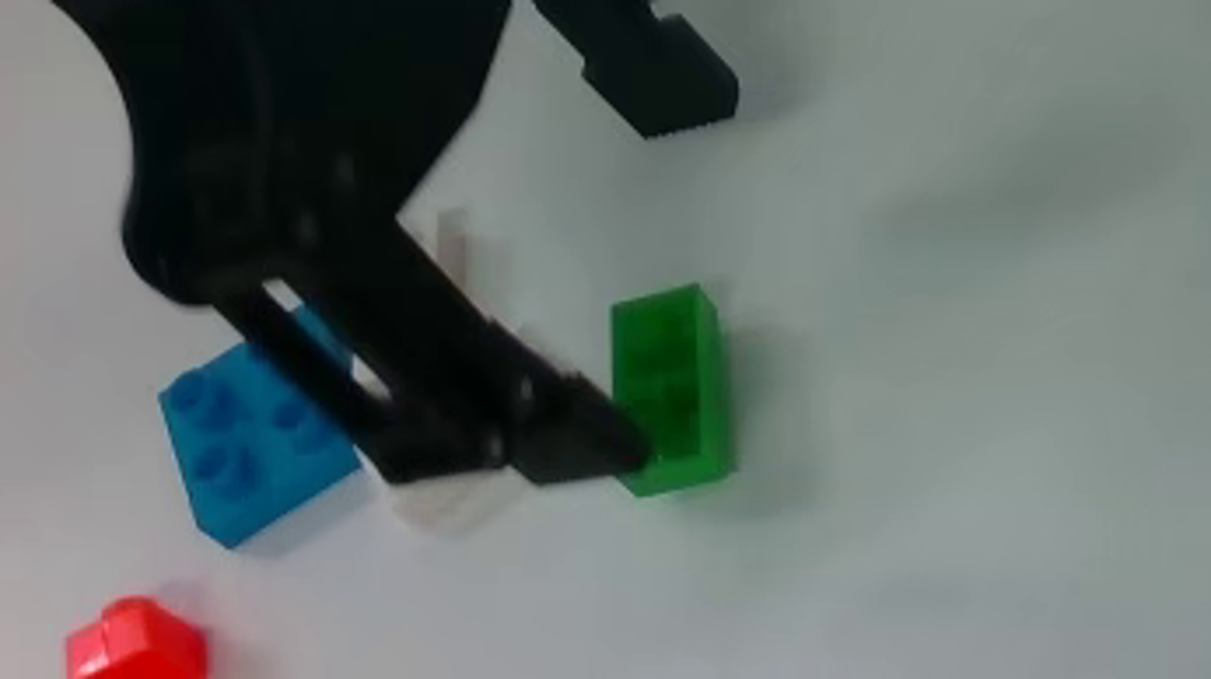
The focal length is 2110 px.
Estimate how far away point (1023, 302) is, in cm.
33.3
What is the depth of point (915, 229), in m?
0.347
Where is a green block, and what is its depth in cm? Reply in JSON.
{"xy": [673, 390], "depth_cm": 33.6}
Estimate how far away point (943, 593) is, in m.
0.314
